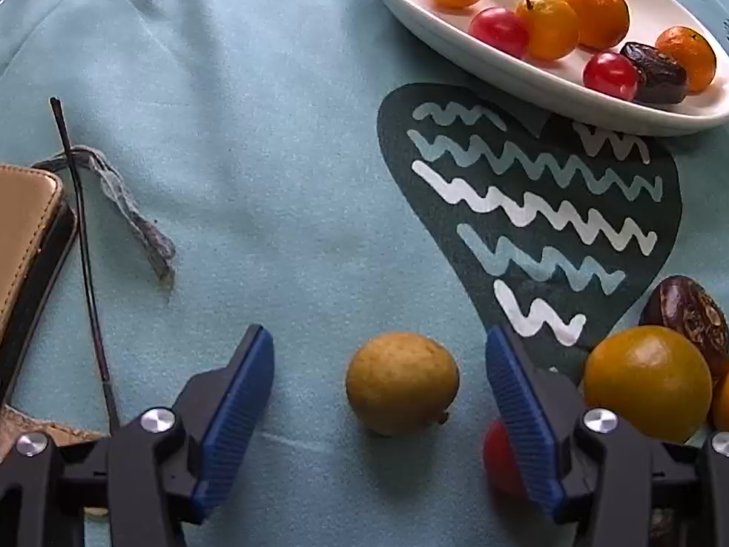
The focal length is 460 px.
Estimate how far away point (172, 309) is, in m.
0.124
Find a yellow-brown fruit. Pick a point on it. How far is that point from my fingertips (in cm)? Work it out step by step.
Where the fingertips would meet: at (378, 335), depth: about 13.1 cm
Yellow-brown fruit: at (403, 384), depth: about 10.4 cm
Forward = object depth - fingertip depth = 10.4 - 13.1 = -2.7 cm
Right of the fingertips: about 0.6 cm
Down from the fingertips: about 0.5 cm
Distance = sqrt(forward^2 + right^2 + down^2) = sqrt((-2.7)^2 + 0.6^2 + 0.5^2) = 2.8 cm
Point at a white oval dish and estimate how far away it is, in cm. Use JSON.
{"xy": [640, 116], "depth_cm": 16.5}
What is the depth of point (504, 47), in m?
0.196
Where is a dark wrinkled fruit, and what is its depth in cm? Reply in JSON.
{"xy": [688, 313], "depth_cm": 12.4}
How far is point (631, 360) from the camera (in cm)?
10.5
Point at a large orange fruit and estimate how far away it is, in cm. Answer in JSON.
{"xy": [647, 384], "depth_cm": 9.9}
